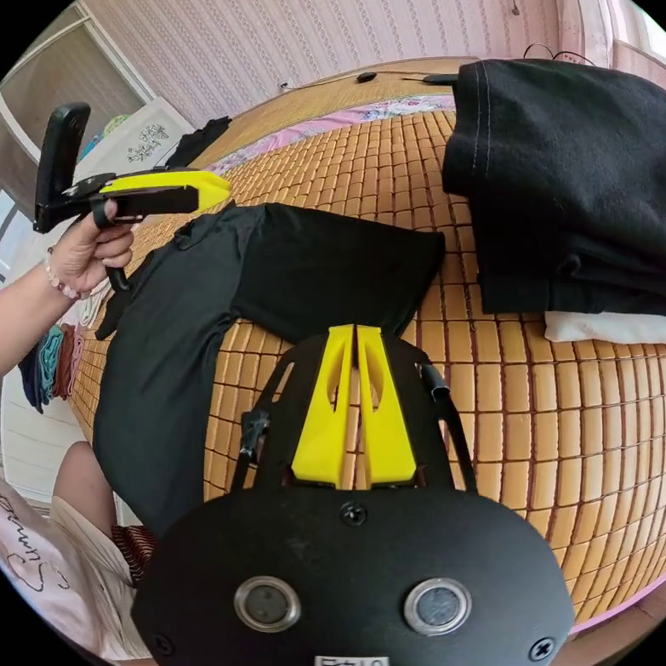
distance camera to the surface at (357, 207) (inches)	11.4
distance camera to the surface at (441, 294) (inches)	8.0
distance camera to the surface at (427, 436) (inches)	2.5
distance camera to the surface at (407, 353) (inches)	3.7
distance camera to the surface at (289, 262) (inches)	11.4
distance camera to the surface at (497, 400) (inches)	6.0
